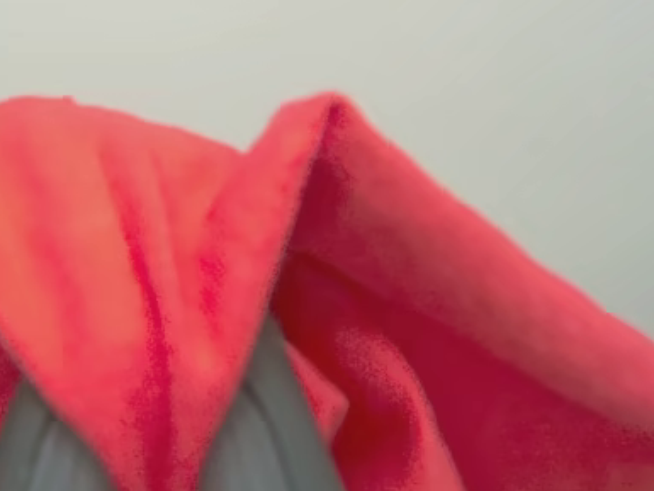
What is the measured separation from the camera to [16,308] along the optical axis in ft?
0.234

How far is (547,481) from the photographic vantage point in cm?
11.2

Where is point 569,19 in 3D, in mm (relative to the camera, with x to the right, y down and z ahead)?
(161, -153, 586)

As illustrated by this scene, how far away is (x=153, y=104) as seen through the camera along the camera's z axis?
656 millimetres

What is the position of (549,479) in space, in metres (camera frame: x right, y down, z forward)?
(0.026, 0.028, 0.112)

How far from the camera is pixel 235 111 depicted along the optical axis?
653 mm

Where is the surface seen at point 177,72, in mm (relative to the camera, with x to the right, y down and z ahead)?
(-118, -137, 642)

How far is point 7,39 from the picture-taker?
2.115 ft

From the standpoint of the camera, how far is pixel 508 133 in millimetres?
635

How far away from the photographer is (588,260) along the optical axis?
2.239ft

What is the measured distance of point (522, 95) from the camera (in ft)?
2.030

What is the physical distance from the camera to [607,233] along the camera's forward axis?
0.669 m
